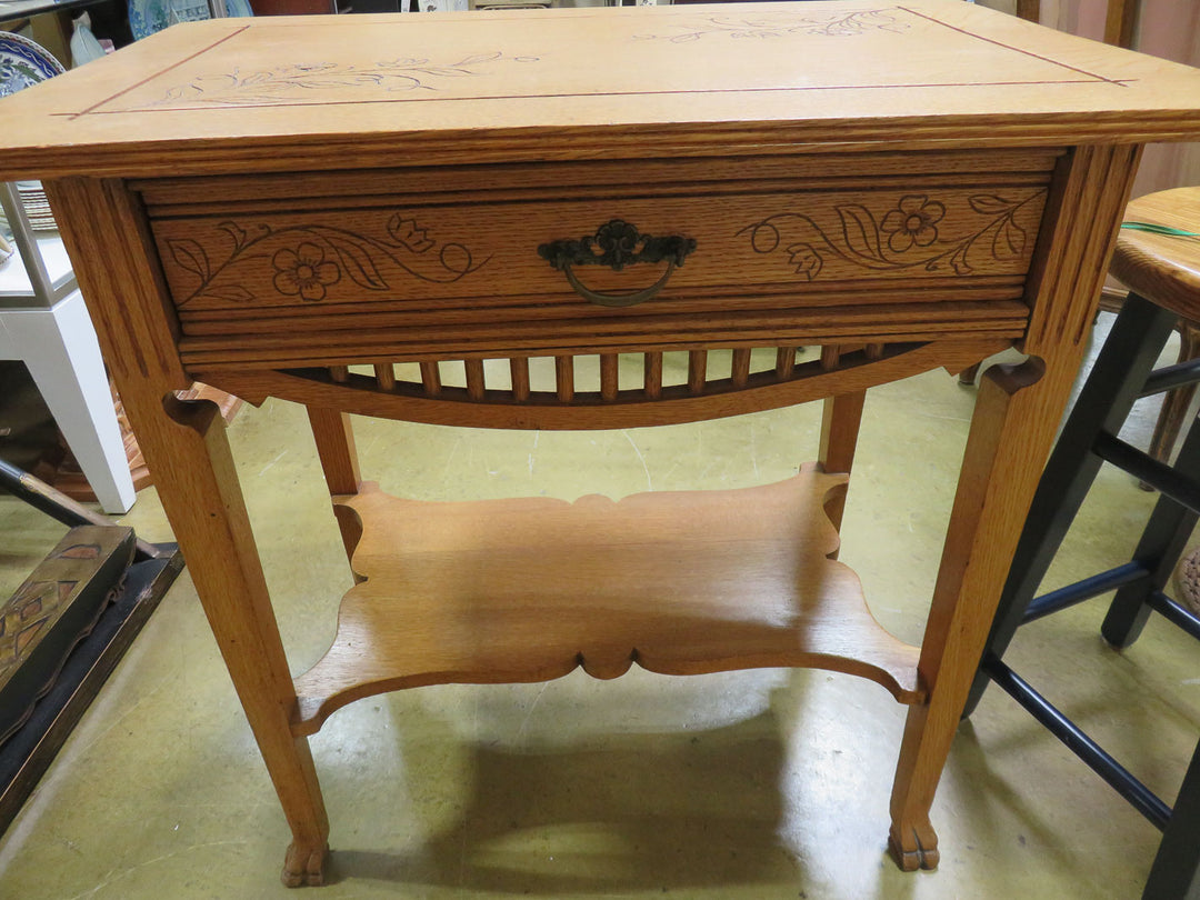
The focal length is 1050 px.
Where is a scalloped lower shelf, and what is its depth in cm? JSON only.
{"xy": [600, 591], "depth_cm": 105.1}
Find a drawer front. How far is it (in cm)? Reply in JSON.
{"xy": [533, 297], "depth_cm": 73.1}
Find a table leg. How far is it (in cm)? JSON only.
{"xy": [195, 486], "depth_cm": 78.2}
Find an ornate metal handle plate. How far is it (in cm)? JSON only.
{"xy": [617, 257], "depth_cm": 70.6}
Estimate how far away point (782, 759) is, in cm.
112.6
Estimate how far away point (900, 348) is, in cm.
78.1
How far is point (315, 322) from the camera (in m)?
0.730
